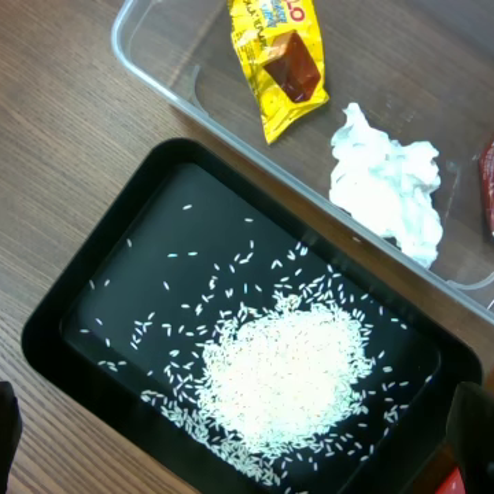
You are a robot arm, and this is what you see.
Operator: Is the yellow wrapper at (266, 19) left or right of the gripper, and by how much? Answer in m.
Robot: About 0.017 m to the right.
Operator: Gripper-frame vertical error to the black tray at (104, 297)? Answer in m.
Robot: Go 0.108 m down.
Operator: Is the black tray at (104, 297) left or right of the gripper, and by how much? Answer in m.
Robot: About 0.100 m to the left.
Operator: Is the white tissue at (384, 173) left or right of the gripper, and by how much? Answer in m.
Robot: About 0.097 m to the right.
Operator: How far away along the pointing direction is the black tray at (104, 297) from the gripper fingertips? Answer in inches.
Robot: About 8.4 in along the axis.
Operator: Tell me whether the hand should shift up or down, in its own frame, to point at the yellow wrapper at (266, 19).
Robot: Move the gripper up.
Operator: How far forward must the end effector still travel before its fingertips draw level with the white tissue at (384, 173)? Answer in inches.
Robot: About 8.5 in, forward only.
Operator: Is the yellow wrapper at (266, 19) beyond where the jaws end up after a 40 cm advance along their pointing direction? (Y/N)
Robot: N
